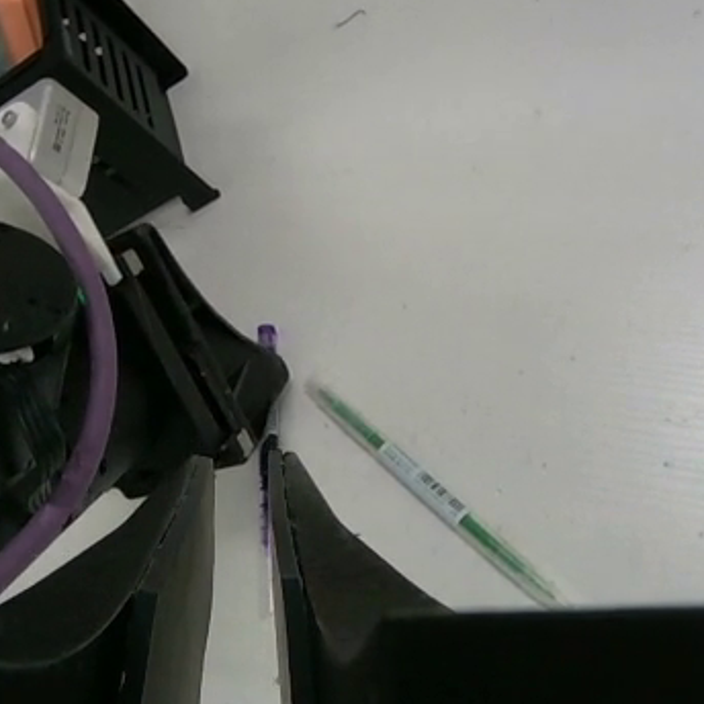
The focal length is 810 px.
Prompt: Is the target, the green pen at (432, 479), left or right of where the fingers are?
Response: Right

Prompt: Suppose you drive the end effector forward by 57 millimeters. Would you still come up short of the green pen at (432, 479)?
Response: Yes

